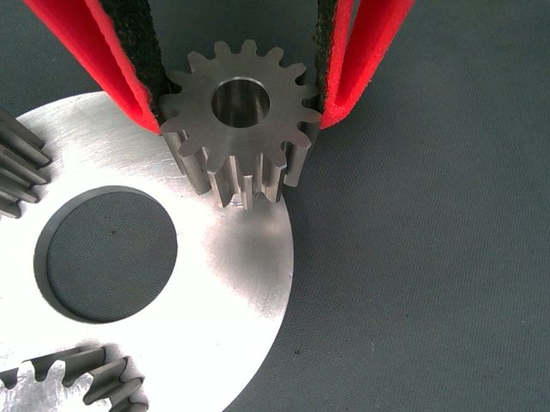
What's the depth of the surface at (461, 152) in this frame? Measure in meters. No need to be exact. It's roughly 0.16 metres from the lens.
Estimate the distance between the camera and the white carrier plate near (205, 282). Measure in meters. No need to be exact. Its depth is about 0.12 metres.
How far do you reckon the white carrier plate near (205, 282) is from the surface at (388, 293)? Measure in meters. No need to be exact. Looks like 0.07 metres.
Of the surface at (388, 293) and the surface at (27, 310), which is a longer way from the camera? the surface at (388, 293)
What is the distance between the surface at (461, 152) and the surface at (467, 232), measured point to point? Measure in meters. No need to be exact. Approximately 0.04 metres.
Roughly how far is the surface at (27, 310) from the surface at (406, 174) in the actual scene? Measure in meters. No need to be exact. They're about 0.16 metres apart.
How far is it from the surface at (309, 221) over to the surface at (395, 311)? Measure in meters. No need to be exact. Somewhere around 0.05 metres.
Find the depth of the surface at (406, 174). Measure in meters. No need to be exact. It's 0.15 metres away.
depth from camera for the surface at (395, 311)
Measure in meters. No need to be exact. Around 0.13 metres.
